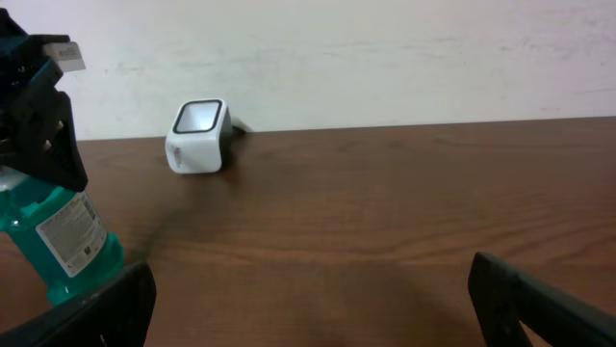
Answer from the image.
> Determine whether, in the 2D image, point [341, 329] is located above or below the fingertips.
below
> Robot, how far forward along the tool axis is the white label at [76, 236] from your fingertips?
about 14.2 cm
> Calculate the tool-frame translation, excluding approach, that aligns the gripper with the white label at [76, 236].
left: 19.4 cm; down: 8.7 cm
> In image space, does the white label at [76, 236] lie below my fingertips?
no
